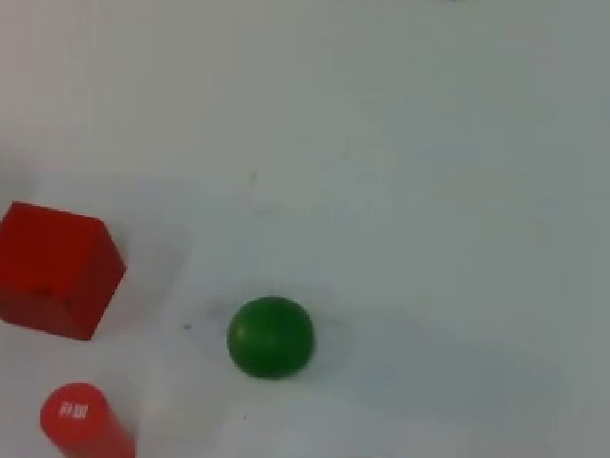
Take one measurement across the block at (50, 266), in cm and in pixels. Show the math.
Physical size: about 6.6 cm
Opposite edges: (22, 324), (77, 214)
Apparent size = sqrt((77 - 22)^2 + (324 - 214)^2) = 123 px
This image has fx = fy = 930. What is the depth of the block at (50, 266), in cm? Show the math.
Distance from the camera = focal length * physical size / apparent size = 930 * 6.6 / 123 = 49.9 cm
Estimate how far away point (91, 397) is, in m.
0.42
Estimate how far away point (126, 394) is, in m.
0.48
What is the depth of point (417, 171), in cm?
57.3
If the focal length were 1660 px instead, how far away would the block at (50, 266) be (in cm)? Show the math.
Distance from the camera = focal length * physical size / apparent size = 1660 * 6.6 / 123 = 89.1 cm
